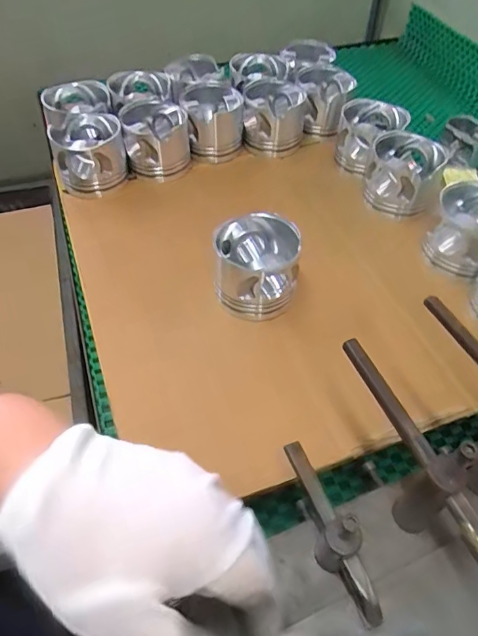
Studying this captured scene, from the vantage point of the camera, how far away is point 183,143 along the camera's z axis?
668 millimetres

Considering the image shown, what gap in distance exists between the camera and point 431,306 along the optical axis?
329mm

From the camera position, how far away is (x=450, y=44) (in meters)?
1.021

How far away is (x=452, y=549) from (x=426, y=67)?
104.9 cm

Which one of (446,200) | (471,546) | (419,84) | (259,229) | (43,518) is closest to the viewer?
(43,518)

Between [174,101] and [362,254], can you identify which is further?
[174,101]

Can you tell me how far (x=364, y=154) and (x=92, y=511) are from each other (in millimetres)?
617

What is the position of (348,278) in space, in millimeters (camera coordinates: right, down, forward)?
(123, -45, 541)

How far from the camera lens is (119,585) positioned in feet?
0.601

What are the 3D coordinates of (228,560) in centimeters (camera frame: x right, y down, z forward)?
(-0.4, 10.2, 20.2)

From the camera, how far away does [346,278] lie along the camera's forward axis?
541 millimetres

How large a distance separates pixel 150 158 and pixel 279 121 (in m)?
0.198

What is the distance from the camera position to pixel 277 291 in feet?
1.600

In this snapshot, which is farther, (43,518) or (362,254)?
(362,254)

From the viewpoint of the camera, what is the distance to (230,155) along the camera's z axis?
70.5 centimetres

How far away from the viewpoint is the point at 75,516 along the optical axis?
0.191 metres

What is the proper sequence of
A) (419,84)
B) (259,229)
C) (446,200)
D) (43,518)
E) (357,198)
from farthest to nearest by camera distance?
(419,84)
(357,198)
(446,200)
(259,229)
(43,518)

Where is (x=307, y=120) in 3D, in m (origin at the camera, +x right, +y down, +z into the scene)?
(0.103, -0.297, 0.722)

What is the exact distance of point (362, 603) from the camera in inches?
10.49

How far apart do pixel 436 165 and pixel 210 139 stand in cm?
30.7

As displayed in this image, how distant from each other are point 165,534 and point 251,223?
0.357 m

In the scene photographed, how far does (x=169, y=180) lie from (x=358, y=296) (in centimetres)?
32.6

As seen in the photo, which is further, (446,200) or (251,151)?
(251,151)
